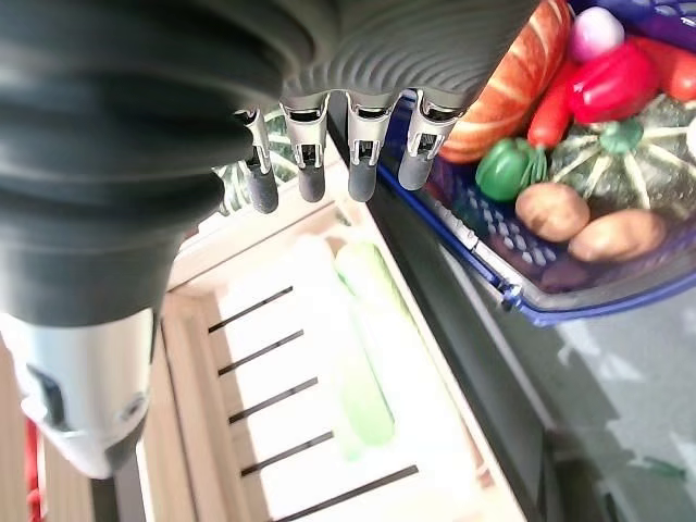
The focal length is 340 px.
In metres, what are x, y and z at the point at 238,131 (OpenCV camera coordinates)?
(-0.017, -0.027, 0.063)

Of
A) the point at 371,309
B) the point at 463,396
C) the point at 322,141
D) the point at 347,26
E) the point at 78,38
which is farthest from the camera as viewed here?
the point at 371,309

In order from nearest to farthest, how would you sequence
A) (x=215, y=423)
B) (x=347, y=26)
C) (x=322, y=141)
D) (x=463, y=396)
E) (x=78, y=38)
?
1. (x=78, y=38)
2. (x=347, y=26)
3. (x=322, y=141)
4. (x=463, y=396)
5. (x=215, y=423)

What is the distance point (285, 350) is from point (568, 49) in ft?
1.896

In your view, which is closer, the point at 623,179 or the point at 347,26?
the point at 347,26

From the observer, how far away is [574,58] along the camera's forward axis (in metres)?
0.432

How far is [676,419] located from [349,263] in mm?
648

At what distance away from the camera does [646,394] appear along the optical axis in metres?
0.622

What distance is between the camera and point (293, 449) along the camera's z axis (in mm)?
540

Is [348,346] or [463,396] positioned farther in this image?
[348,346]

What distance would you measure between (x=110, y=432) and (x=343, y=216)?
0.476 m

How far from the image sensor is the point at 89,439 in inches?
2.54

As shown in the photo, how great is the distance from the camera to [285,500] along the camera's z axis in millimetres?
525

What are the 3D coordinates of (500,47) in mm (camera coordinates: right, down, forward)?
(37, -51, 77)

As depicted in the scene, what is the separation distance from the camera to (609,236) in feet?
1.304

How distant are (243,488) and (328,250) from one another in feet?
1.285

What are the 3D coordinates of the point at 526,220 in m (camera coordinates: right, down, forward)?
(0.259, -0.076, 0.459)

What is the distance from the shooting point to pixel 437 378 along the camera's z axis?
41.1cm

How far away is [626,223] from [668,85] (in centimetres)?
16.3

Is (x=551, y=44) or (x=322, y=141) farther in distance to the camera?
(x=551, y=44)

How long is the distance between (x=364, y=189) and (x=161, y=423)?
1.422 feet

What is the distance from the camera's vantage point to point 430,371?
1.369ft

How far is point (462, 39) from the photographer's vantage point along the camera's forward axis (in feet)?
0.230
